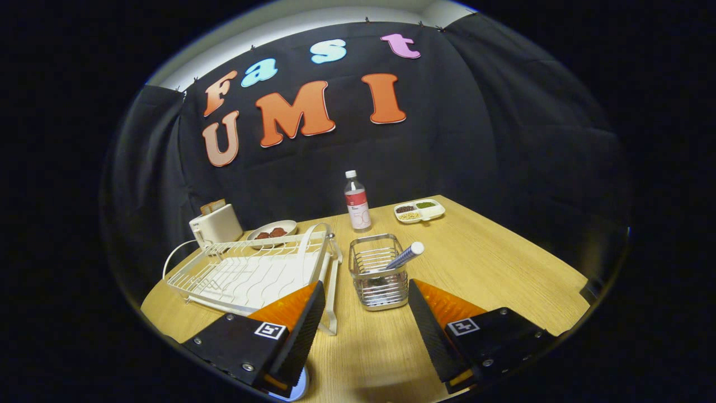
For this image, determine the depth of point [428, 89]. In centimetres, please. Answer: roughly 60 cm
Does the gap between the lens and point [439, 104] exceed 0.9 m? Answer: no
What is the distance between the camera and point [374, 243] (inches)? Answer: roughly 17 in
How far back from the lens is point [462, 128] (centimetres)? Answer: roughly 65 cm
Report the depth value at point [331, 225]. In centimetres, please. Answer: roughly 59 cm
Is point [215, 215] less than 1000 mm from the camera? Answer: yes
